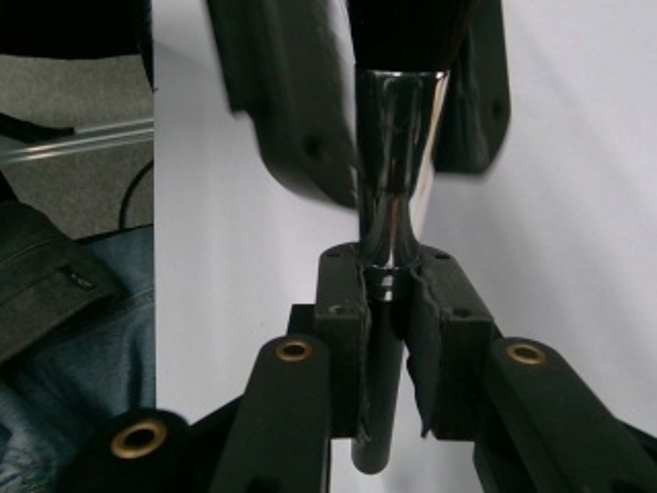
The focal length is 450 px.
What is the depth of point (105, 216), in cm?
104.9
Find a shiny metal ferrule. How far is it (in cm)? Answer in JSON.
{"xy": [401, 97], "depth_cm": 6.9}
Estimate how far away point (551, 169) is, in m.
0.227
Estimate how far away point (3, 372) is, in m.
0.263
